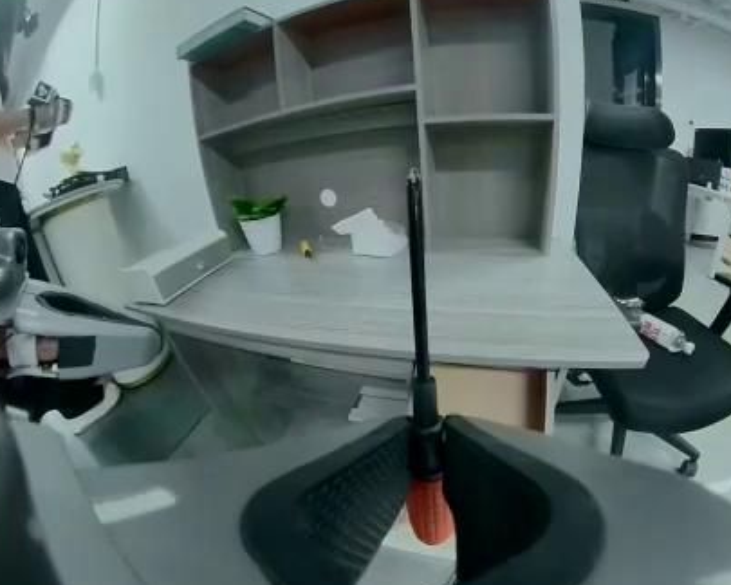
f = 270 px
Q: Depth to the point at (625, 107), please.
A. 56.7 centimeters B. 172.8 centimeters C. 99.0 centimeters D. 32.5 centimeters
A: A
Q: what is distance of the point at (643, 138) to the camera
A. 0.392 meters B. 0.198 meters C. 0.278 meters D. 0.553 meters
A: D
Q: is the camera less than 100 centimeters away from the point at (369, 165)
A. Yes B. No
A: A
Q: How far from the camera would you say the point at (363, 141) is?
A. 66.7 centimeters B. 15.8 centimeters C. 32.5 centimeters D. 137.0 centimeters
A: A
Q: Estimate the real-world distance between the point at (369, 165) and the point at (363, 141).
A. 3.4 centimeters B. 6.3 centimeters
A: B
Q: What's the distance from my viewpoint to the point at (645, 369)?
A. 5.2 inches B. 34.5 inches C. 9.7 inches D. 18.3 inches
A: D
